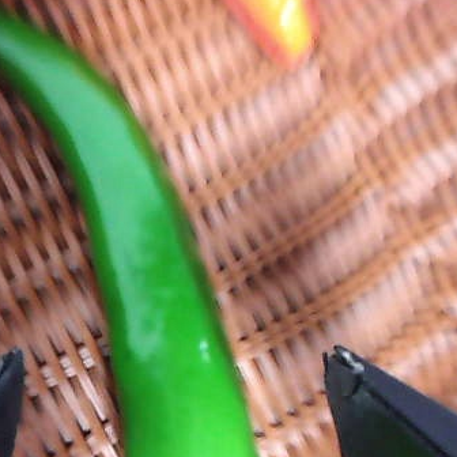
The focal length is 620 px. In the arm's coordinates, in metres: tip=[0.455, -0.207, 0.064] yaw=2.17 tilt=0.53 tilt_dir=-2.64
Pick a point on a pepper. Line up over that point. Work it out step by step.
Pepper: at (142, 286)
Spot straight below the gripper: (177, 369)
Offset right in the picture ≈ -0.008 m
Offset up in the picture ≈ 0.018 m
Picture right, in the arm's axes = (cos(yaw), sin(yaw)) = (cos(2.17), sin(2.17)) = (-0.564, 0.826)
Picture up, in the arm's axes = (-sin(yaw), cos(yaw)) = (-0.826, -0.564)
Move = offset right × picture right + offset up × picture up = -0.008 × (-0.564, 0.826) + 0.018 × (-0.826, -0.564) = (-0.010, -0.017) m
Target = tip + move = (0.455, -0.207) + (-0.010, -0.017) = (0.445, -0.224) m
Distance to move = √((-0.010)² + (-0.017)²) = 0.01972 m
Lined up to begin with (within 0.02 m)? 0.01972 < 0.02, so yes
